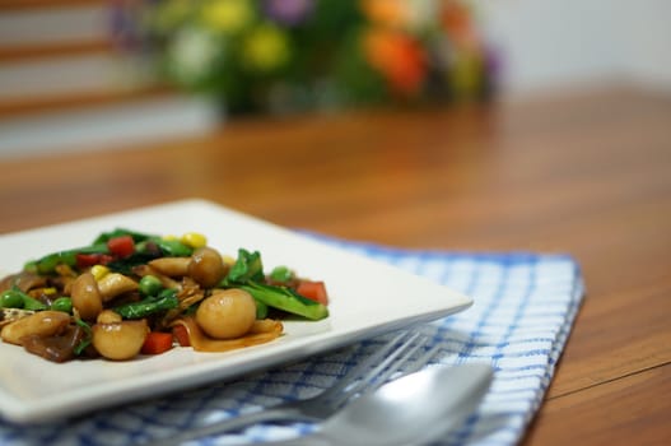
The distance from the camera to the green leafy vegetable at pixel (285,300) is 80 cm.
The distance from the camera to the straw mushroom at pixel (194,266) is 82 cm.
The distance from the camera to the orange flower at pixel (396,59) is 159 cm.
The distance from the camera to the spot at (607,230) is 108 cm.
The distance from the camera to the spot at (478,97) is 169 cm.
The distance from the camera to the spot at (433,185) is 127 cm.
